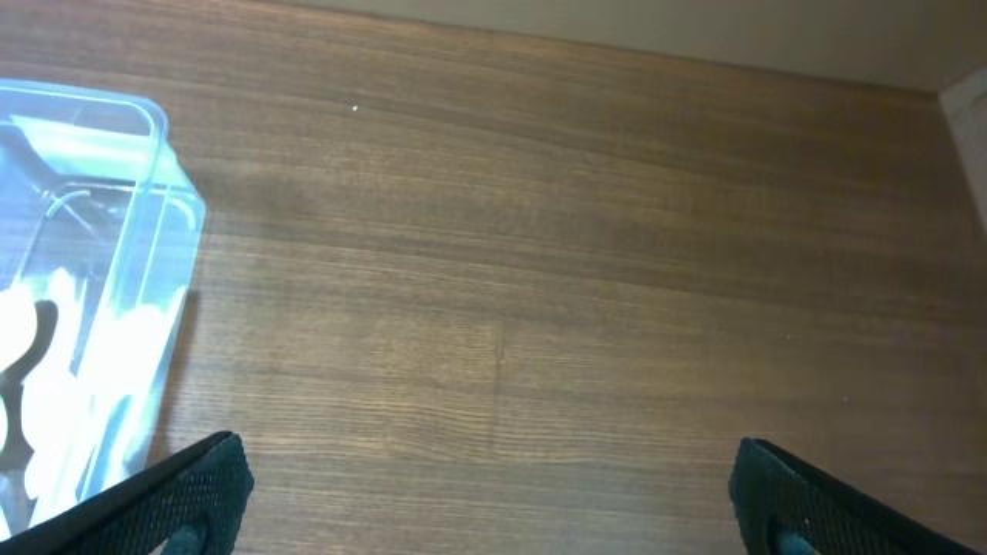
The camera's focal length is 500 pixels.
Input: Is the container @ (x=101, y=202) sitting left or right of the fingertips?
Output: left
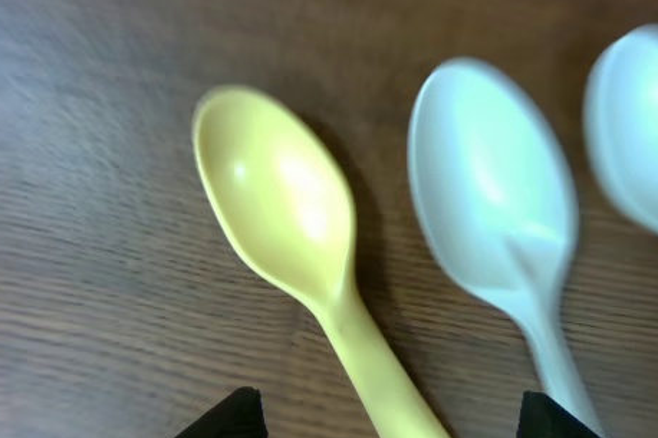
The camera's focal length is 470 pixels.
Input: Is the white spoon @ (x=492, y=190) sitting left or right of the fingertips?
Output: right
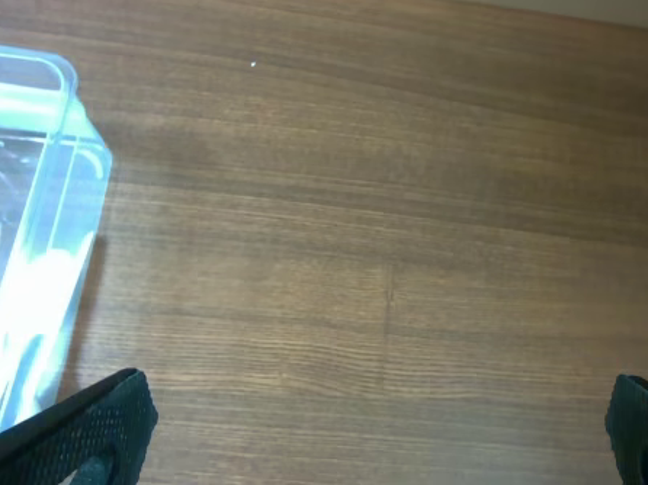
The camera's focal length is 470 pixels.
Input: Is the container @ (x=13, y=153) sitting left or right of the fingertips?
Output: left
